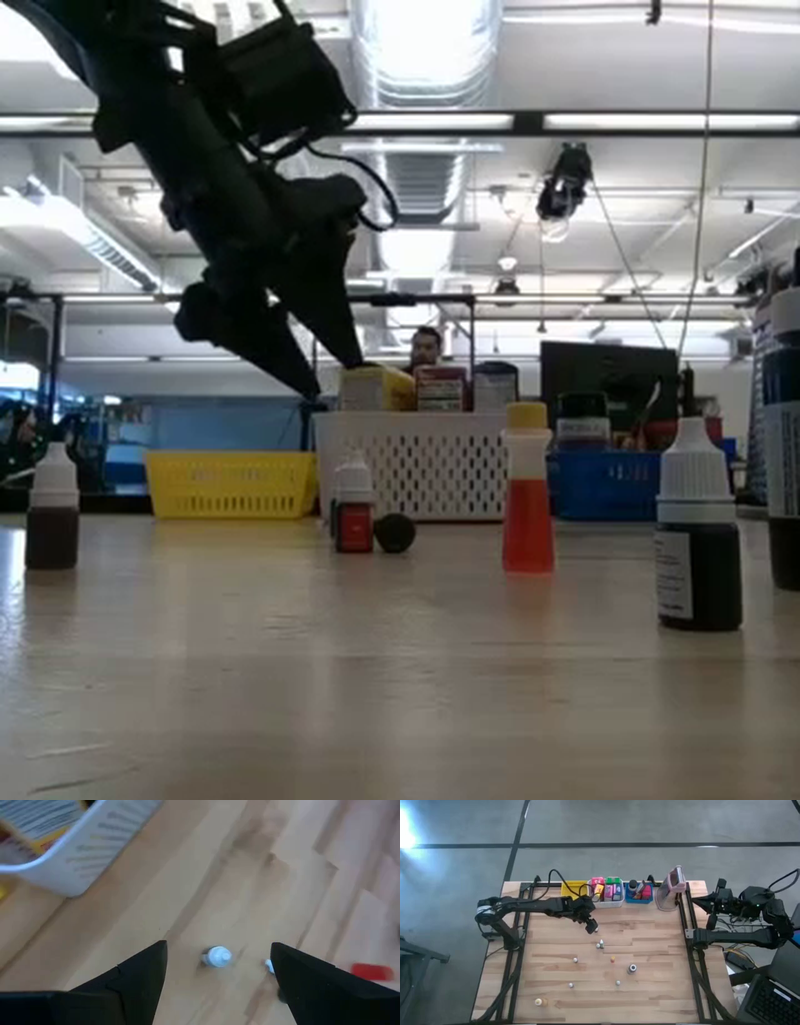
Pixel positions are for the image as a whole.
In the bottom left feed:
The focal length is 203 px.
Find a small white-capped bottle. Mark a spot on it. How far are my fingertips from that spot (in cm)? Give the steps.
Where the fingertips would meet: pixel (220, 949), depth ≈ 11.0 cm
Small white-capped bottle: pixel (217, 955), depth ≈ 16.6 cm
Ahead = object depth - fingertip depth = 16.6 - 11.0 = 5.6 cm
Right of the fingertips ≈ 0.3 cm
Down from the fingertips ≈ 1.5 cm
Total distance = √(ahead² + right² + down²) = √(5.6² + 0.3² + 1.5²) = 5.8 cm
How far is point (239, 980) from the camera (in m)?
0.20
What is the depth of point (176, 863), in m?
0.21
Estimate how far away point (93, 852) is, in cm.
15.4
